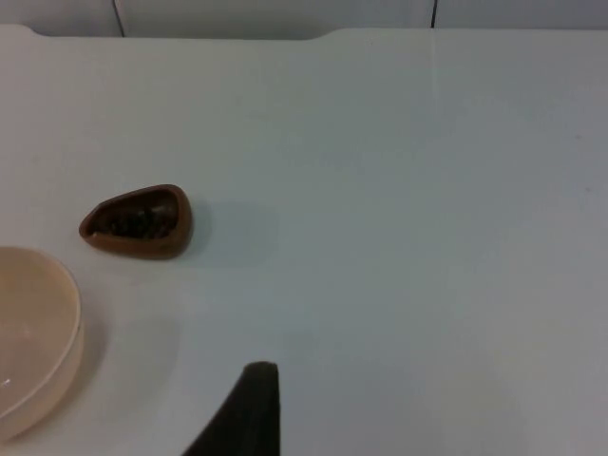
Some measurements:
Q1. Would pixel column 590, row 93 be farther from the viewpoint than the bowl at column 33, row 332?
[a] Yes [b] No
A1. [a]

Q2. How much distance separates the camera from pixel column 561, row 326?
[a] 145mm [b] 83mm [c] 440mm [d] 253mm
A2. [c]

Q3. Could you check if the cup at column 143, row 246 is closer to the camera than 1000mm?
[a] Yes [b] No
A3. [a]

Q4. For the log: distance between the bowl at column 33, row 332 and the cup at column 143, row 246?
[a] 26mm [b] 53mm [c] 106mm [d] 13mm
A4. [c]

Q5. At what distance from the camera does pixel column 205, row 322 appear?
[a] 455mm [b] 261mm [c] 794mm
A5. [a]

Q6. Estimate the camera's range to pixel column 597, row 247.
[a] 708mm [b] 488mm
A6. [b]

